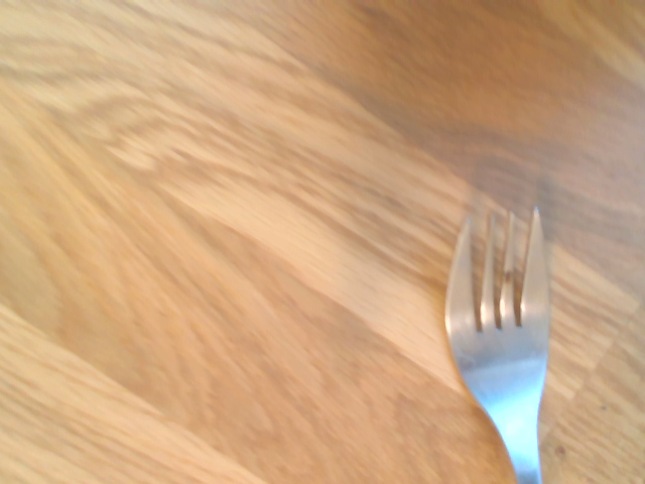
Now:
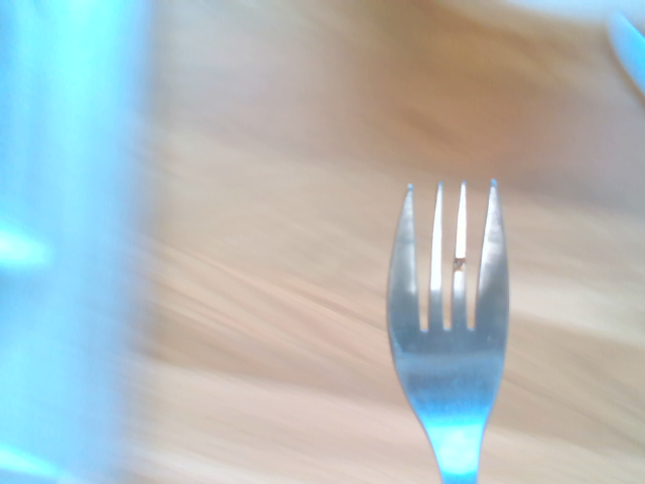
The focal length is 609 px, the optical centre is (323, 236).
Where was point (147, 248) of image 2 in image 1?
out of view
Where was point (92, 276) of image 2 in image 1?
out of view
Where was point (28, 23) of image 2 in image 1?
out of view
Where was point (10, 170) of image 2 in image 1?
out of view
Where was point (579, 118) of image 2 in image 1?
[565, 100]
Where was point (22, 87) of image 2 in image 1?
out of view
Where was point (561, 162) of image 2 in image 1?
[511, 154]
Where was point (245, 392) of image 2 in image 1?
out of view
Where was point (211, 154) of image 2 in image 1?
out of view
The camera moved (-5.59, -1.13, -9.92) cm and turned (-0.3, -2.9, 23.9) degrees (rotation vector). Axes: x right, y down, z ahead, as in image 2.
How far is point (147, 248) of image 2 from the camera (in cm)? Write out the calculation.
Match in image 1: out of view, so can't triangulate
Depth by eye ≈ 27.0 cm
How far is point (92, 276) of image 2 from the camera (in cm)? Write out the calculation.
Match in image 1: out of view, so can't triangulate
Depth by eye ≈ 27.1 cm
